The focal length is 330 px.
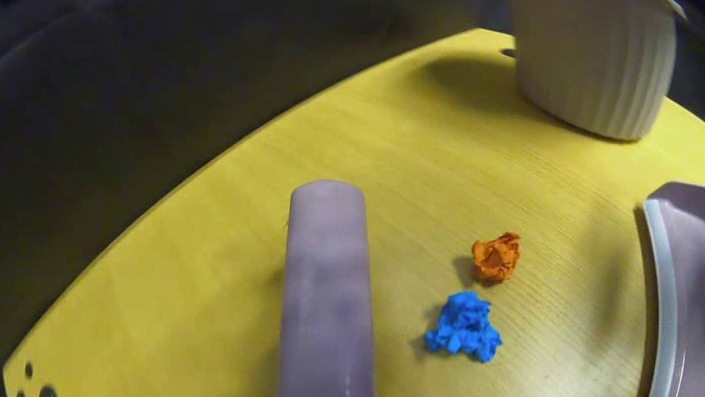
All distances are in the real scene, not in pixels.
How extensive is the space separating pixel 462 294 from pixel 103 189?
0.32 meters

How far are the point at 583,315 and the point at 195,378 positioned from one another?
0.26 meters

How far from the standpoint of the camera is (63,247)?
0.23 metres

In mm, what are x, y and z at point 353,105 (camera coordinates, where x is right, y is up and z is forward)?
(3, 117, 340)

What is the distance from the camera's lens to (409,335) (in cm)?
16.6

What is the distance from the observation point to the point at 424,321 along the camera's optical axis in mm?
170

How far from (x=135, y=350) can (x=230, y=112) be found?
0.27 metres

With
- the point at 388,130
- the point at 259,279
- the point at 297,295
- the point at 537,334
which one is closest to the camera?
the point at 297,295

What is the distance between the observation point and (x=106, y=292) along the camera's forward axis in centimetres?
22.6

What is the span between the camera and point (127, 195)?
268mm

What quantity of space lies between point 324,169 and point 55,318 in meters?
0.35

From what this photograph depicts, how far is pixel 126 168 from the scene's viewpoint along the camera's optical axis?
254 mm

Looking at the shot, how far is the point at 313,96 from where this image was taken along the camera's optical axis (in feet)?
1.22

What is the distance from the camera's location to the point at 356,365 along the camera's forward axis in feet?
0.32

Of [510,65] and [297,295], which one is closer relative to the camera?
[297,295]

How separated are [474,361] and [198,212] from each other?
0.855 ft

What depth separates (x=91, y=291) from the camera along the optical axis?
0.23 metres

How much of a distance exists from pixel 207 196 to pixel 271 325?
0.534ft

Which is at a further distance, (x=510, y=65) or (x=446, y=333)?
(x=510, y=65)

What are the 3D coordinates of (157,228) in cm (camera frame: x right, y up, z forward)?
(-18.8, -2.5, 26.9)

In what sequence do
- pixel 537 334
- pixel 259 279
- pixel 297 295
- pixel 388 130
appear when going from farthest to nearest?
1. pixel 388 130
2. pixel 259 279
3. pixel 537 334
4. pixel 297 295

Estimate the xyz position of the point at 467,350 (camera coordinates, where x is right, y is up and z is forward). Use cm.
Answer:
(6.6, -9.1, 15.0)

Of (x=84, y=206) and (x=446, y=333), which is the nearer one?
(x=446, y=333)
